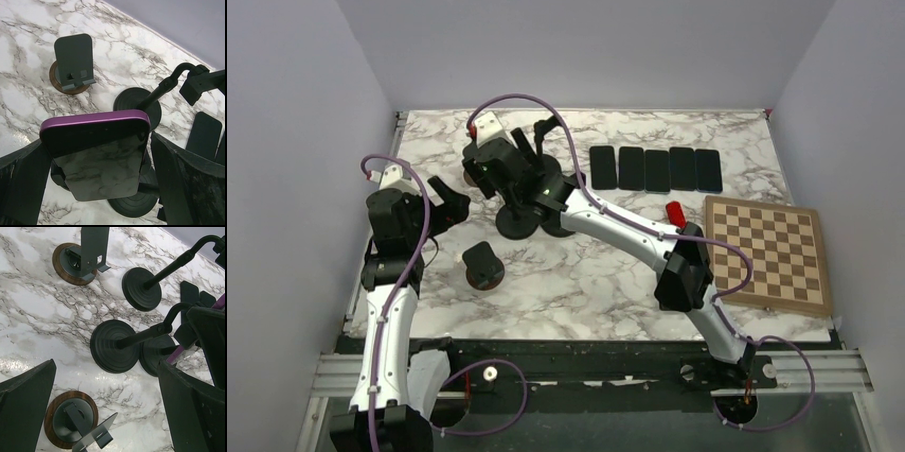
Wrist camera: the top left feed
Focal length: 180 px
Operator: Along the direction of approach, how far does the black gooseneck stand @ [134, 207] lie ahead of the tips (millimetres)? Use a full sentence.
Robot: The forward offset of the black gooseneck stand @ [134, 207] from the gripper's fingertips along the gripper's axis is 6 mm.
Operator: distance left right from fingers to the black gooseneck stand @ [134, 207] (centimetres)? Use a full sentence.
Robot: The side offset from the fingertips to the black gooseneck stand @ [134, 207] works out to 5.3 cm right.
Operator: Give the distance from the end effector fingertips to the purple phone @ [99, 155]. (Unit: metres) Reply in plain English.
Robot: Straight-line range from the fingertips to the purple phone @ [99, 155]: 0.020 m.
